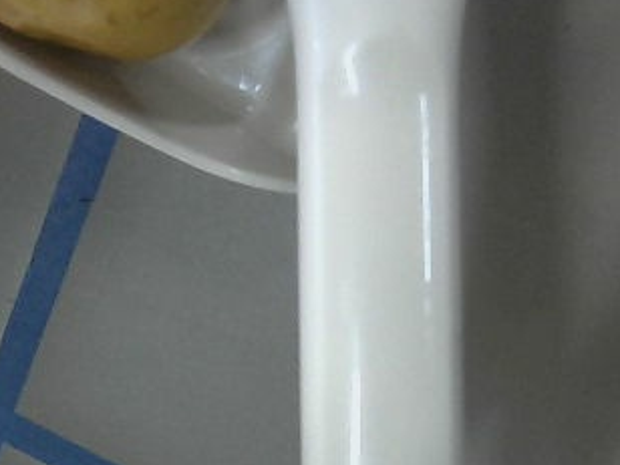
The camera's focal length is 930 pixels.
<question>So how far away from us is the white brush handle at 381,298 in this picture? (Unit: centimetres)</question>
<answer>Roughly 13.5cm</answer>
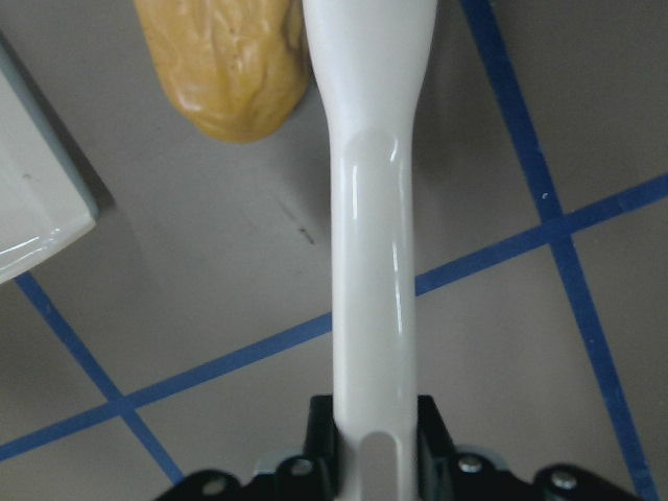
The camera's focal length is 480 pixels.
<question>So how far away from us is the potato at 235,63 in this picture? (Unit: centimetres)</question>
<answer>Roughly 19.2cm</answer>
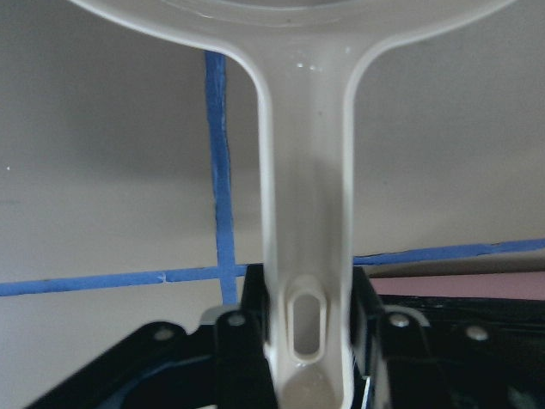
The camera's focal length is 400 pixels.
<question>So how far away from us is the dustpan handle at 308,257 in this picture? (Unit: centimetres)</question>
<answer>Roughly 14.9cm</answer>
